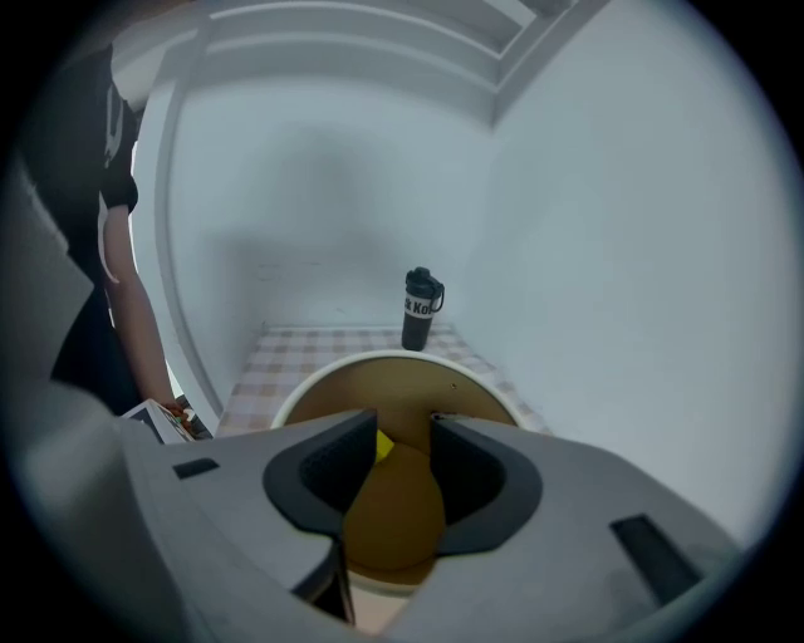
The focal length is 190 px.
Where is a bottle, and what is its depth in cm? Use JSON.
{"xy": [422, 307], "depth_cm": 45.4}
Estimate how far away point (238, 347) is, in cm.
51.7
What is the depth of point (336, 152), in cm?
38.4
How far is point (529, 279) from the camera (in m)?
0.394
